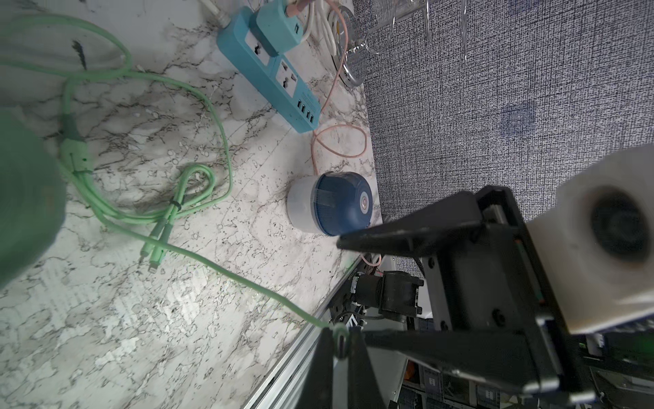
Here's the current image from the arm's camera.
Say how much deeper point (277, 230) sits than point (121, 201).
151 millimeters
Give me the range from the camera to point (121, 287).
184 millimeters
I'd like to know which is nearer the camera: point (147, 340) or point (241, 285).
point (147, 340)
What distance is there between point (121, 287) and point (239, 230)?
116 millimeters
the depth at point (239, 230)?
279 millimeters
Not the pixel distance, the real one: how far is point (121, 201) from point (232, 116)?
139 millimeters
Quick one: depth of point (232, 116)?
270 millimeters
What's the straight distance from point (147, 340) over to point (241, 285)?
97 millimeters
